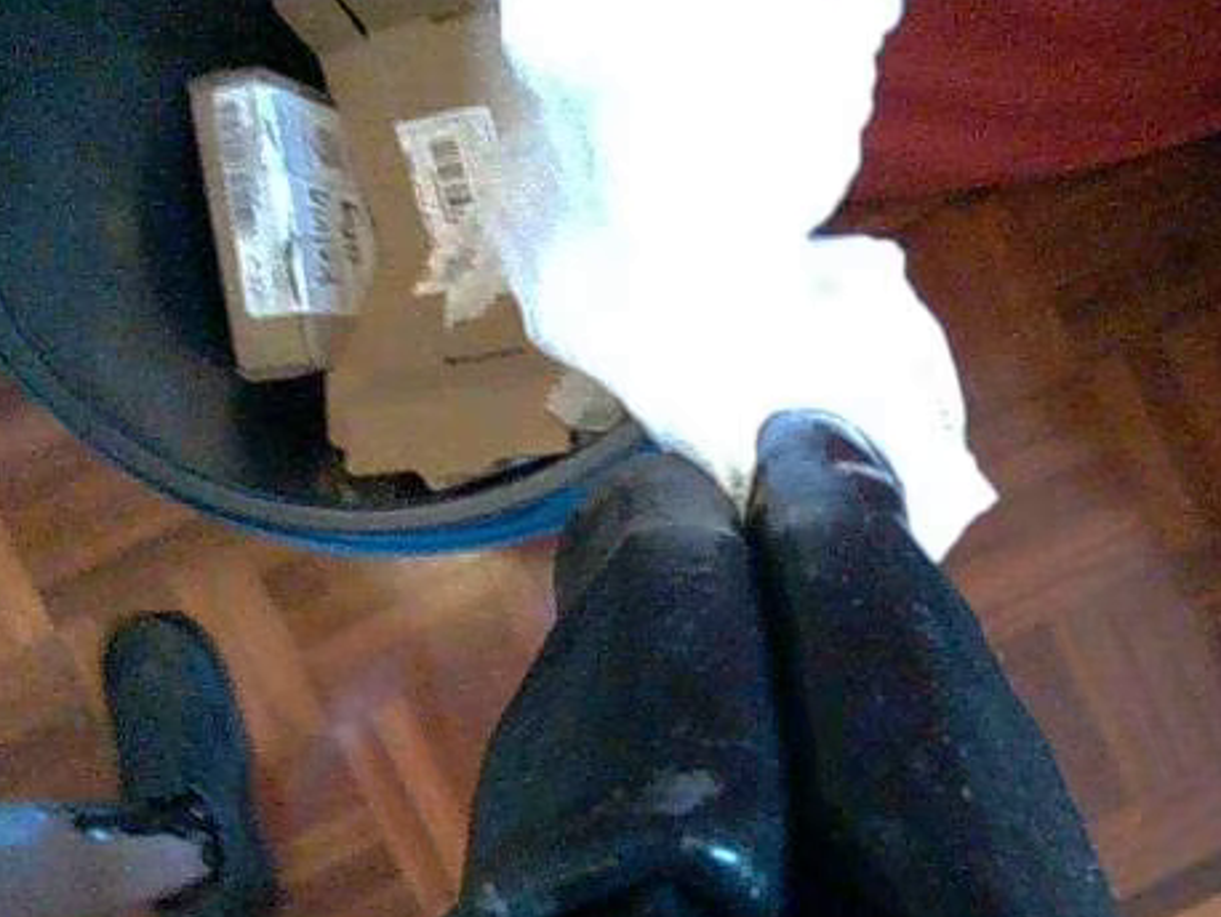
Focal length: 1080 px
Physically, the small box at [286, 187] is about 128mm in length.
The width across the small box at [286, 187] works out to 64mm.
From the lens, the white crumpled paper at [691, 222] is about 106mm away.
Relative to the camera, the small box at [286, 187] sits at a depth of 460mm.
